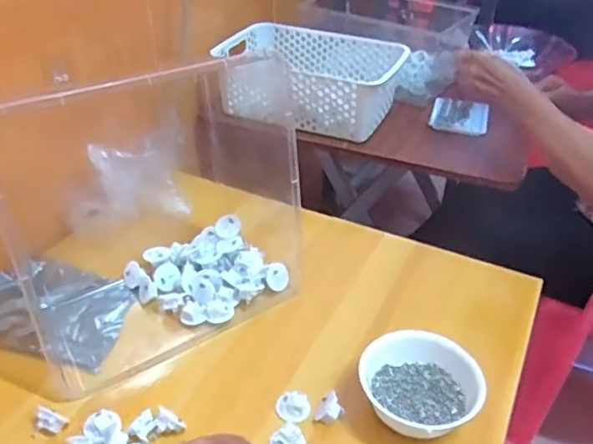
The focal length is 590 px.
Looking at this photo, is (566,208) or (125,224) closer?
(125,224)

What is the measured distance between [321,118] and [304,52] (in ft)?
0.69

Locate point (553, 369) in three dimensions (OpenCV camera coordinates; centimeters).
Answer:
(43.5, 25.0, 100.4)

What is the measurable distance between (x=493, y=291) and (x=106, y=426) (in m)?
0.46

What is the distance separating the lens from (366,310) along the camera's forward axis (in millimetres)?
691

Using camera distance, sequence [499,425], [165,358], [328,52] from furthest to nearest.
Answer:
[328,52] > [165,358] > [499,425]

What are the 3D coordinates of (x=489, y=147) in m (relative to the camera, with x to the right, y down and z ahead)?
(0.314, -0.121, 0.962)

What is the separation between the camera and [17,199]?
736 millimetres

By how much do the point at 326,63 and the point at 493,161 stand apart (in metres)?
0.38

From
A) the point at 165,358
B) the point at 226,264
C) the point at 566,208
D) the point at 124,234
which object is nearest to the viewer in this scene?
the point at 165,358

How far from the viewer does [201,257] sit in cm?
72.6

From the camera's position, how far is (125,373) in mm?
613

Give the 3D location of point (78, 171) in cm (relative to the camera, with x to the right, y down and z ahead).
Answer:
(-29.2, -6.8, 79.6)

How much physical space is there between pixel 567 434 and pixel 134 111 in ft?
3.65

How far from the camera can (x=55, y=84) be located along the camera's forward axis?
0.72 meters

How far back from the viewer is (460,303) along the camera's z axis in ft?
2.29

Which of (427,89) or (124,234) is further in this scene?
(427,89)

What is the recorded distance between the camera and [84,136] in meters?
0.81

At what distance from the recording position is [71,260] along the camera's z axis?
77.8 cm

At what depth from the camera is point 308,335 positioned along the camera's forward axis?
0.66 meters

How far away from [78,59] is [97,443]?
46.6 centimetres

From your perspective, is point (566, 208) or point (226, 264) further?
point (566, 208)

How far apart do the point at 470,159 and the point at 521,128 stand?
97mm
